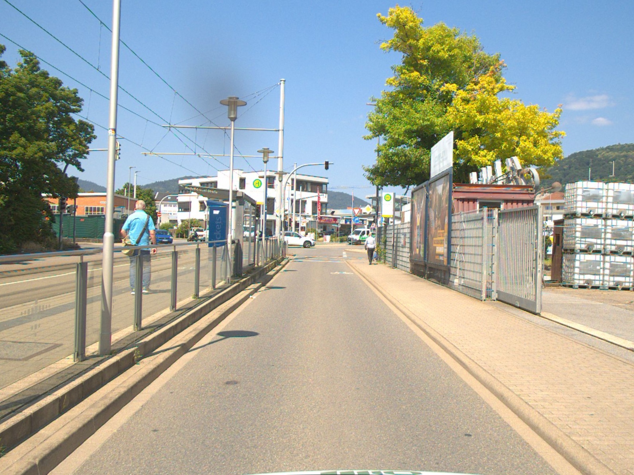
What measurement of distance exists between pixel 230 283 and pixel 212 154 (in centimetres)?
2347

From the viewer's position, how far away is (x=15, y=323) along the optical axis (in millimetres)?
8505

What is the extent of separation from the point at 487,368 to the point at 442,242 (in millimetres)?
12562

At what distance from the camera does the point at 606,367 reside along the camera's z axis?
7.19 m

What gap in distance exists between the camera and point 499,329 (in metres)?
10.1

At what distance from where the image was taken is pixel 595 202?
20929 millimetres

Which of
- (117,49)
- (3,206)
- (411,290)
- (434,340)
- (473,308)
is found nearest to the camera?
(117,49)

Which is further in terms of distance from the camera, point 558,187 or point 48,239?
point 48,239

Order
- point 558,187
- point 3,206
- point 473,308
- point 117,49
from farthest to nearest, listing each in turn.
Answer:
1. point 3,206
2. point 558,187
3. point 473,308
4. point 117,49

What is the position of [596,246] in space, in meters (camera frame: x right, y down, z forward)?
(9.28, 0.28, 20.98)

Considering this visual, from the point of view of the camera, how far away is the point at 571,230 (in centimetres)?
2143

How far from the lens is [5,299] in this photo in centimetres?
1283

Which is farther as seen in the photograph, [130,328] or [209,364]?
[130,328]

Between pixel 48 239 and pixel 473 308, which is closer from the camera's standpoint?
pixel 473 308

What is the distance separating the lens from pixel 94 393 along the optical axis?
5737mm

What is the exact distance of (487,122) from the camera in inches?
1246

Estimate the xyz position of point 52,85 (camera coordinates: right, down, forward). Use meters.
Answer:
(-15.81, -8.70, 38.76)

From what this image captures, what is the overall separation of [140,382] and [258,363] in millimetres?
1794

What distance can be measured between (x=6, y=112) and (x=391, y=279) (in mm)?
25518

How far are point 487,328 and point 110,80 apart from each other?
685 cm

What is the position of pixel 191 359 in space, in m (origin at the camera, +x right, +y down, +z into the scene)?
(-1.56, 1.45, 8.03)

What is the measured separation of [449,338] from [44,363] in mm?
5573

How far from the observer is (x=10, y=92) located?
3256 centimetres
